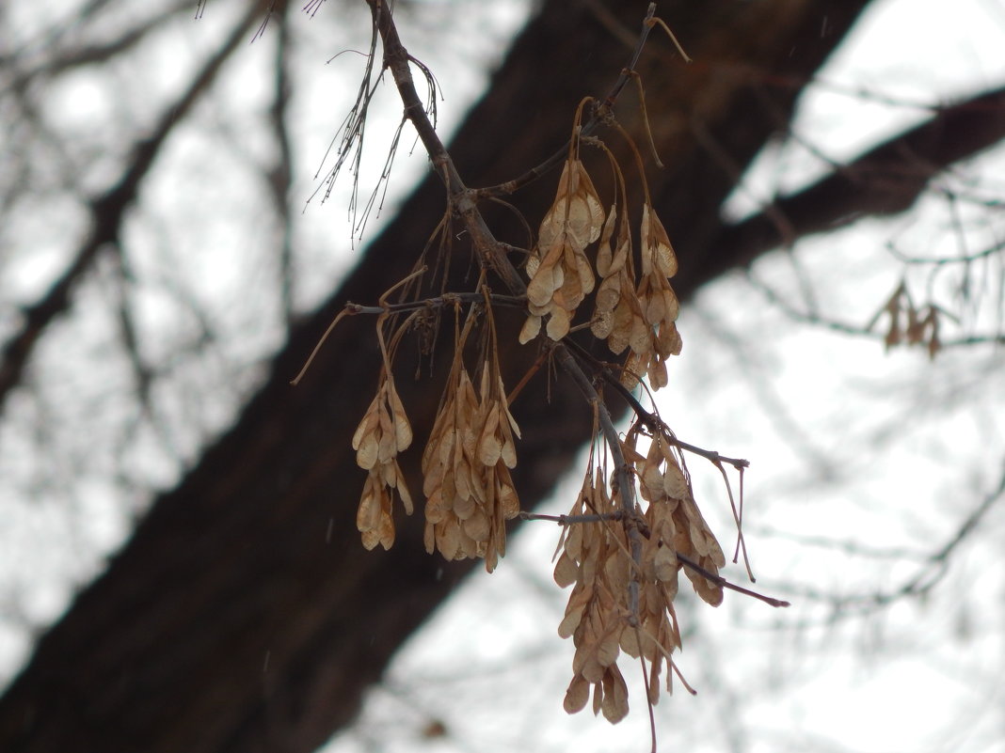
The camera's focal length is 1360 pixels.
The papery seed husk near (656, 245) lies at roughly 617 mm from the camera.
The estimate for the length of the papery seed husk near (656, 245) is 34 mm.
